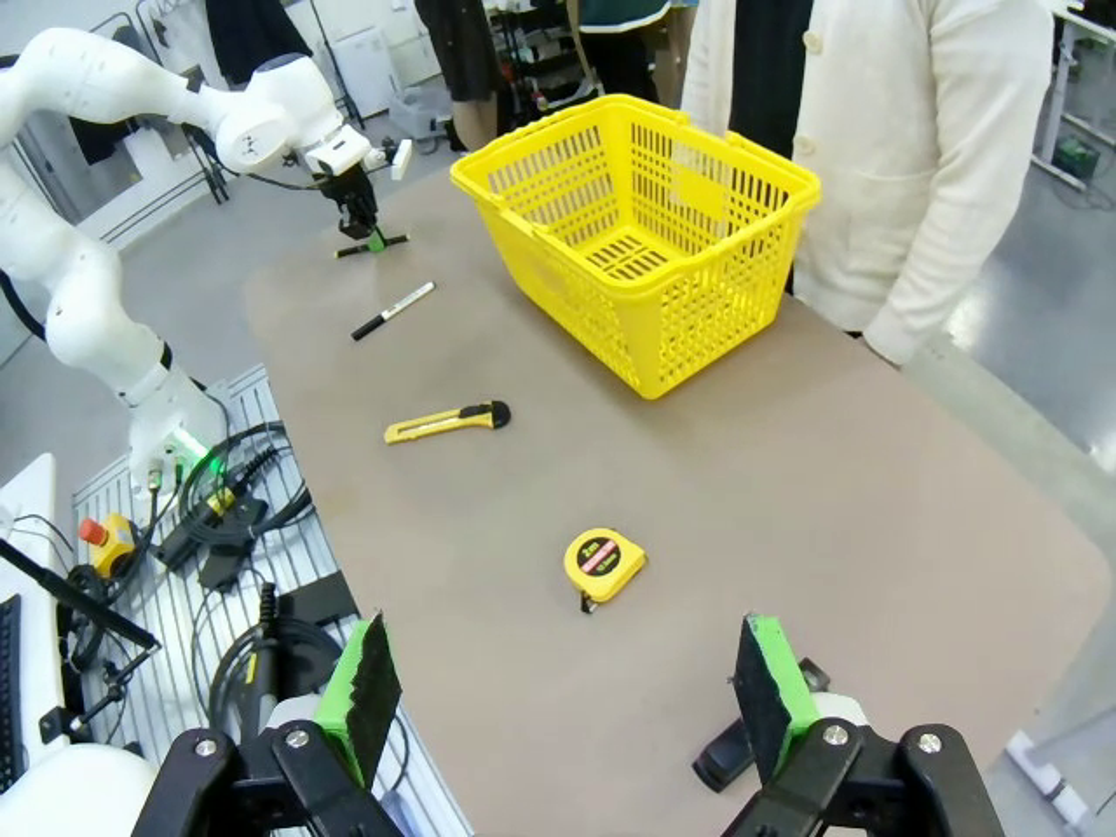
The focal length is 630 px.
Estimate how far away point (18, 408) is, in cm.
268.1
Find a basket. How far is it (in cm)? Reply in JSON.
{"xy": [698, 333], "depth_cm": 59.7}
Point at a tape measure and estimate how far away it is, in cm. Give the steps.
Pixel: (602, 562)
Endpoints: (576, 586), (625, 537)
Apparent span = √((625 - 576)² + (586 - 537)²) = 69 px
Real span ≈ 6.0 cm
Distance = focal length · real span / apparent span = 630 · 6.0 / 69 = 54.8 cm
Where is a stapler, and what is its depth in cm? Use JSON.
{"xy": [731, 761], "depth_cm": 41.2}
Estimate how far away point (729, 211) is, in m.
0.67
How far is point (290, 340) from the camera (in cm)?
86.1
